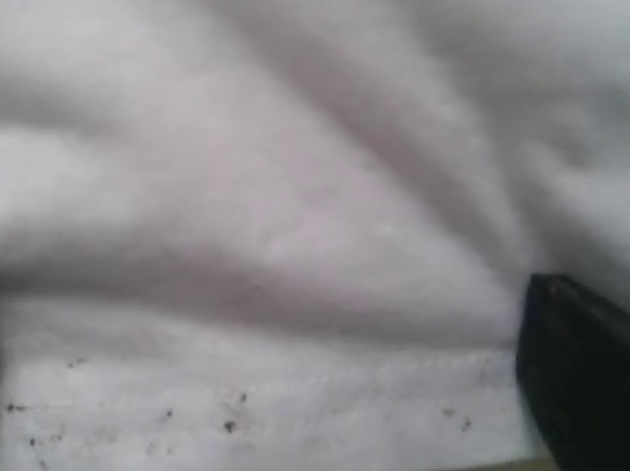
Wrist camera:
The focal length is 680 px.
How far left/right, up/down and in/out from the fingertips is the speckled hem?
left 0.001 m / down 0.012 m / back 0.007 m
